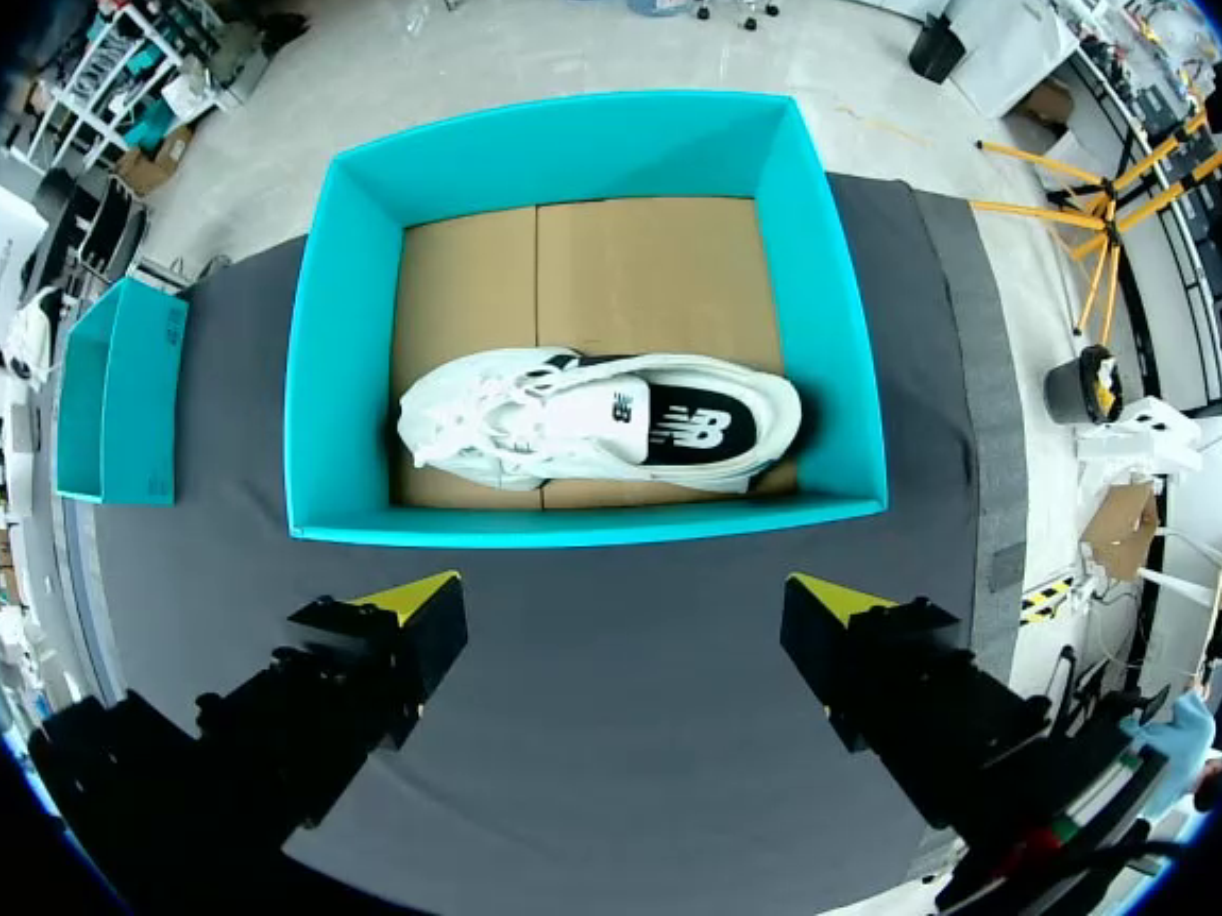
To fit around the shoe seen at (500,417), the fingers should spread 7 centimeters.
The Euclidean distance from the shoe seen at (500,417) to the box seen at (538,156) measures 22 centimeters.
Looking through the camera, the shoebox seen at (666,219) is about 38 centimeters away.
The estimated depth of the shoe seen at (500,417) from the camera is 28 centimeters.
